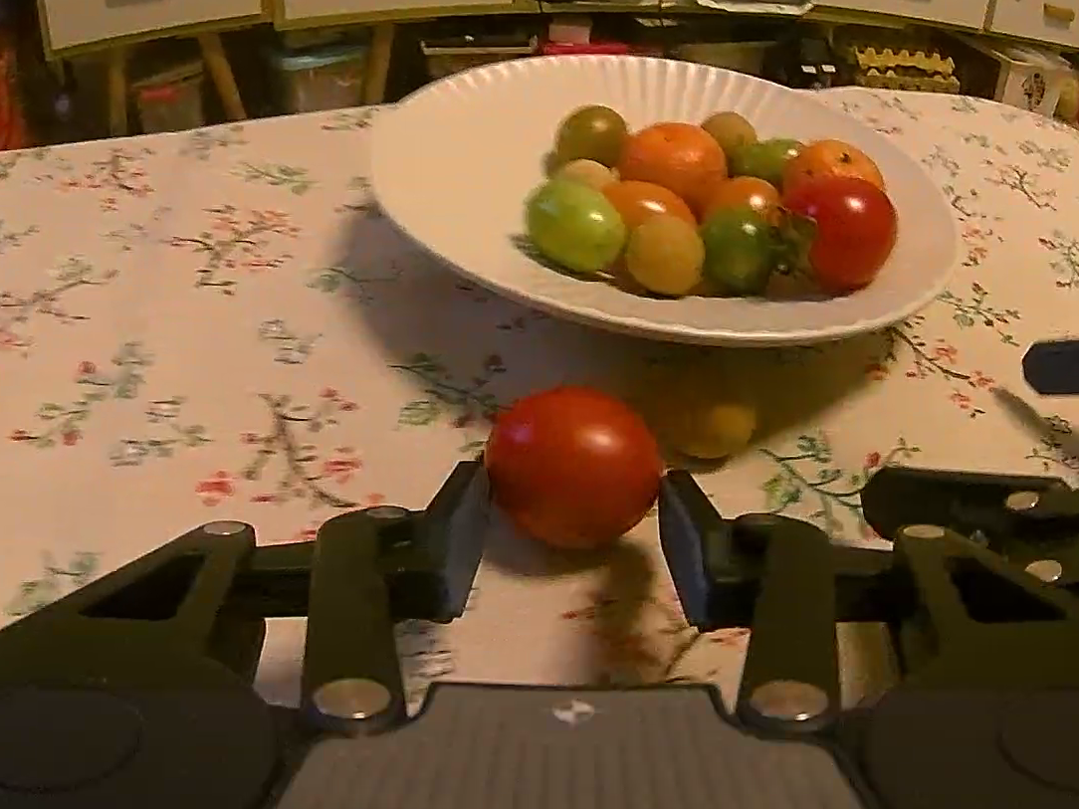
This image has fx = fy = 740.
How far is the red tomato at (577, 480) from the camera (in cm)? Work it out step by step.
Actual size ~ 3.4 cm
Edges: (554, 388), (595, 549)
Size in pixels = sqrt((595 - 554)**2 + (549 - 388)**2) = 166 px
Distance = focal length * actual size / size in pixels = 740 * 3.4 / 166 = 15.2 cm
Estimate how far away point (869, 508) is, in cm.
15.9
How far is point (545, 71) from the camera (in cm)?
31.6
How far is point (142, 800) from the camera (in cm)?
4.1
